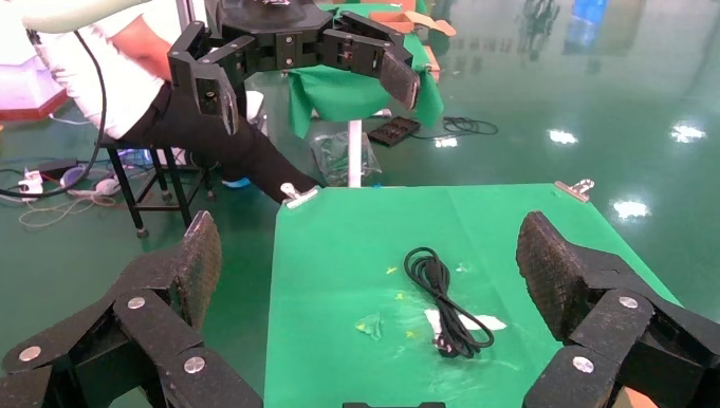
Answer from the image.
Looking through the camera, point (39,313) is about 1.64 metres away.
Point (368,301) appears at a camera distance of 0.70 metres.
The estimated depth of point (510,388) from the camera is 0.58 metres.
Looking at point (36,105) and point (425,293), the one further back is point (36,105).
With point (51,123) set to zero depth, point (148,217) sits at -0.73 metres.
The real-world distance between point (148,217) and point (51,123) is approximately 1.37 metres.
